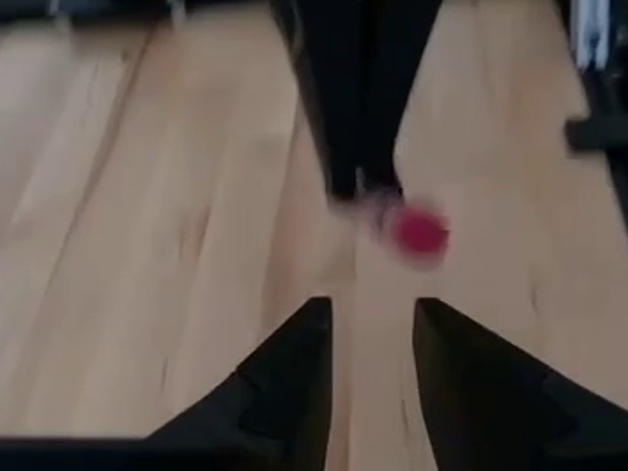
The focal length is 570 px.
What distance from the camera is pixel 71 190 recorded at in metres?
0.394

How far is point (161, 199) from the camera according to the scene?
377 mm

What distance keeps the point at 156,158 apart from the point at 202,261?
10.0 centimetres

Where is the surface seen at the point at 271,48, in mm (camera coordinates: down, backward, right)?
(-149, -456, -33)

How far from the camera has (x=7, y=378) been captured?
315mm

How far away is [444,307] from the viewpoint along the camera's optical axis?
0.333ft

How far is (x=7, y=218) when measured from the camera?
1.270 ft

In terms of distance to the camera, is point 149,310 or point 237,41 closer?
point 149,310

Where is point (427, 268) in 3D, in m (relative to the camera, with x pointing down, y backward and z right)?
(0.018, -0.315, 0.063)

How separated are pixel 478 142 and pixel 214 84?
205 millimetres

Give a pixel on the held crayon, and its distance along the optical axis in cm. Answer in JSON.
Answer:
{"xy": [420, 232], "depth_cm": 9.0}

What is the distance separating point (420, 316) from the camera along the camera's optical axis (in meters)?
0.104

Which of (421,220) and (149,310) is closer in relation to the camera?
(421,220)

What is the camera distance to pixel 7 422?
0.300 meters

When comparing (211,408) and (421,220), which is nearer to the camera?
(211,408)

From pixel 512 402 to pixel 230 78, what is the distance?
40.9 centimetres

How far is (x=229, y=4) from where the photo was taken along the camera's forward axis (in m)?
0.503

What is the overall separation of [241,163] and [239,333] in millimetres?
126
